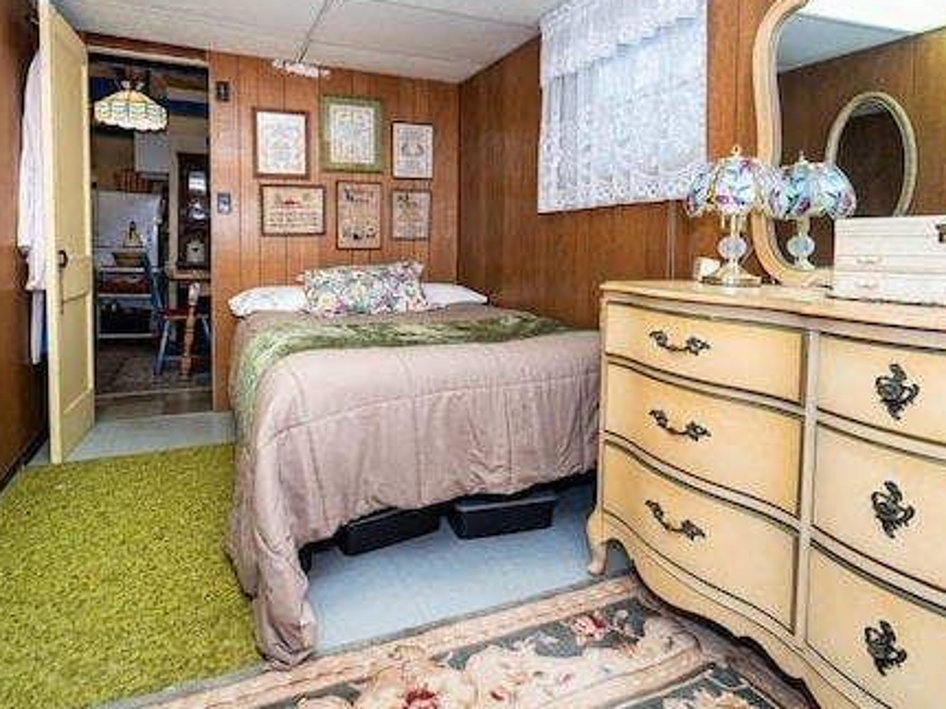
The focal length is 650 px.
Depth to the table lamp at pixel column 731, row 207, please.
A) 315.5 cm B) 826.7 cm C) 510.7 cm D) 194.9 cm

D) 194.9 cm

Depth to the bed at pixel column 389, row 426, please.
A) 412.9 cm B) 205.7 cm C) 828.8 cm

B) 205.7 cm

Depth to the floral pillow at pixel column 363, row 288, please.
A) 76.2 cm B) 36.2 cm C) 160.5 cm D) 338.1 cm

D) 338.1 cm

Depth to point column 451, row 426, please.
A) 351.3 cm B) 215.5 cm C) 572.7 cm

B) 215.5 cm

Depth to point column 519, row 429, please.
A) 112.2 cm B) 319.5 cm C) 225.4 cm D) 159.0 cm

C) 225.4 cm

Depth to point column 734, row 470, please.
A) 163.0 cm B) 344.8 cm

A) 163.0 cm

